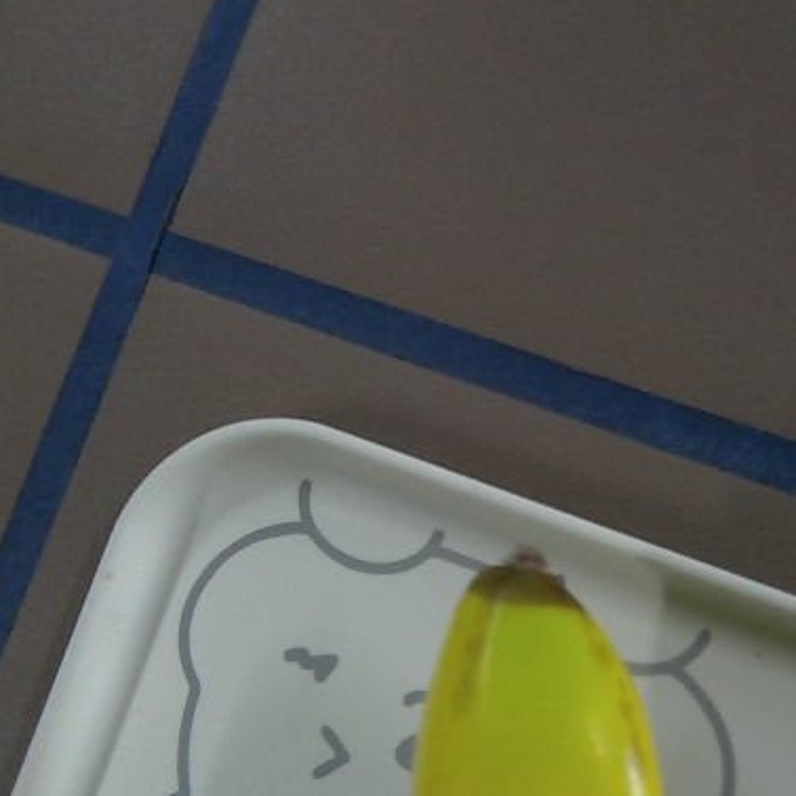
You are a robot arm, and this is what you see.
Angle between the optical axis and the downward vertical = 16 degrees
